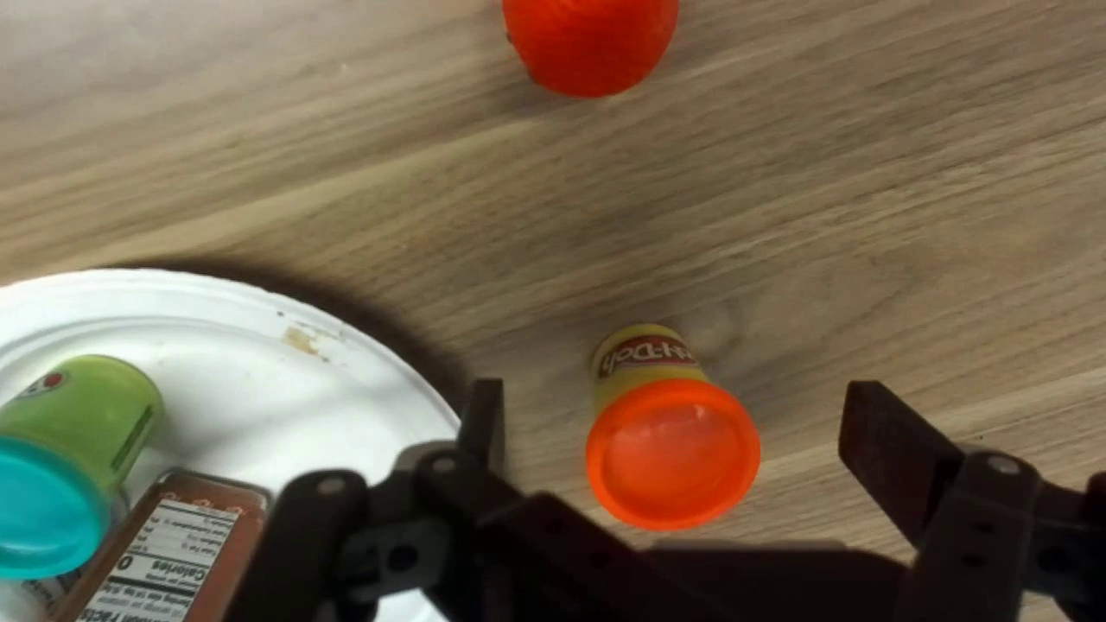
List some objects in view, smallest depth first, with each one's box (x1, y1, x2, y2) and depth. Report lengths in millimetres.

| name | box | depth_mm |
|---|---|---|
| orange ball | [503, 0, 677, 98] | 149 |
| green Play-Doh can | [0, 355, 164, 579] | 183 |
| orange lid Play-Doh can | [586, 324, 760, 530] | 187 |
| brown food package | [51, 470, 270, 622] | 213 |
| white plate | [0, 270, 458, 622] | 228 |

